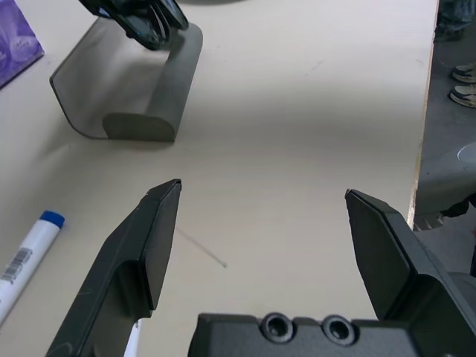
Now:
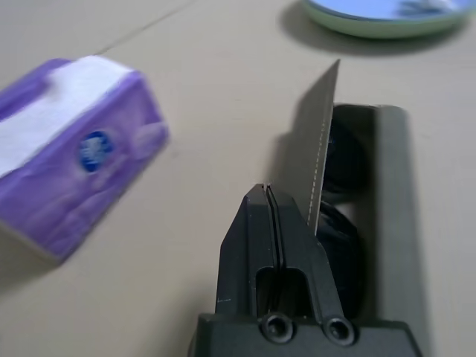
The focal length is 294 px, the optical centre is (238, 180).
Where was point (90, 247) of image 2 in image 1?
out of view
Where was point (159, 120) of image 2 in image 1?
[31, 35]
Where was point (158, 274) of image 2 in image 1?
[34, 121]
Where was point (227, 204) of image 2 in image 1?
hidden
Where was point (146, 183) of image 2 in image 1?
[25, 79]
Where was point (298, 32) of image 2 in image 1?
out of view
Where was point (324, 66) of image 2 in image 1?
hidden
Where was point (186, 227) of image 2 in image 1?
[54, 98]
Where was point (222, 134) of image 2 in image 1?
hidden
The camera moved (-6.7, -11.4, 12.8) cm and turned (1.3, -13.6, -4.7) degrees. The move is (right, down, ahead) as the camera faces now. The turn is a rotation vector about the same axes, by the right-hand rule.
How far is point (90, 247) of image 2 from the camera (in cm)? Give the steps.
In image 1: out of view, so can't triangulate
Depth by eye ~ 18.8 cm
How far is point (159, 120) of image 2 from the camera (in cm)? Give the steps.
In image 1: (31, 35)
Lens distortion: small
With the camera's turn undone = (31, 35) rotated by (-1.3, 13.6, 4.7) degrees = (133, 48)
Shift in y = 48 - 120 = -72 px
Pixels from centre = 48 - 180 = -132 px
Depth = (focal length * move down - pixels from centre * move ahead) / shift = (294 * (-11.4) - (-132) * 12.8) / (-72) = (-3351.6 - (-1689.6)) / (-72) = -1662 / (-72) = 23.1 cm
